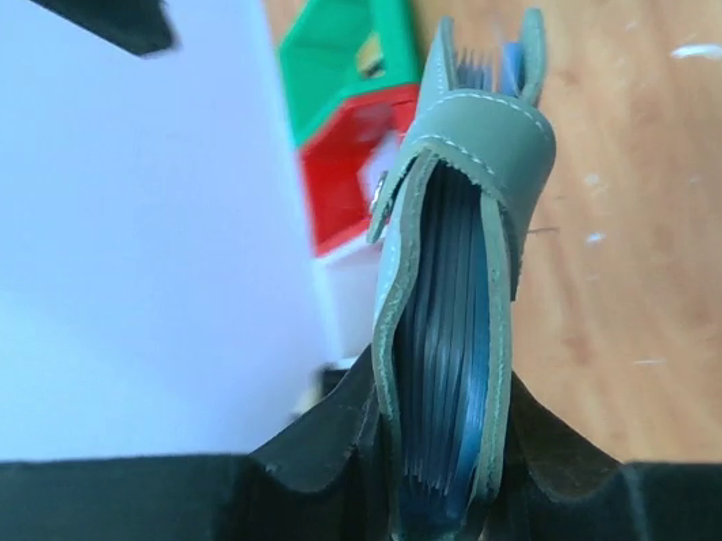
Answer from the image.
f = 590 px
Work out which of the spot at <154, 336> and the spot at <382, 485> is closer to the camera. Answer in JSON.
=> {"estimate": "spot at <382, 485>"}
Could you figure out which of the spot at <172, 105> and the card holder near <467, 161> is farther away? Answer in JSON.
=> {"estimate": "spot at <172, 105>"}
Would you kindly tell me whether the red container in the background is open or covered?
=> The red container is open.
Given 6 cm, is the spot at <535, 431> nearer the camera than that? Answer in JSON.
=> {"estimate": false}
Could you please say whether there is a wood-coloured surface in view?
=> Yes, there is a wood-coloured surface in view.
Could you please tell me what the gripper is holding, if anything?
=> A grey-green card holder.
